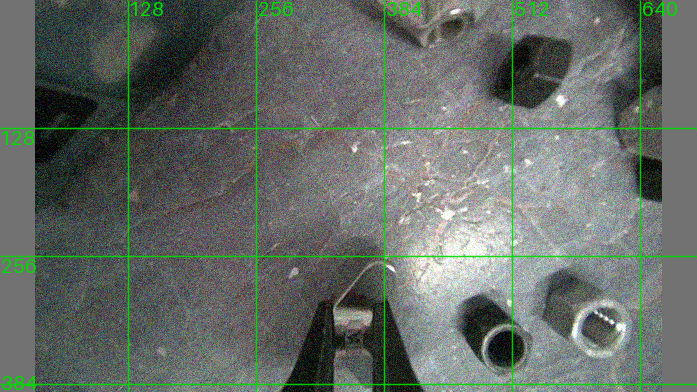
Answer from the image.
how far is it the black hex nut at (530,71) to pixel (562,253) ~7.5cm
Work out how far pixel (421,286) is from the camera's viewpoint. ~9.8cm
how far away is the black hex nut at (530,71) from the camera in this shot ~7.3cm
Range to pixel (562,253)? ~9.6cm
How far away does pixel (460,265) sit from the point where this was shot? ~9.7cm
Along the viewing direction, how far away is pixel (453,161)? ~9.3cm
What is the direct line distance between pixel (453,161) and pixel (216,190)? ~10.3cm
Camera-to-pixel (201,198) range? ~9.5cm
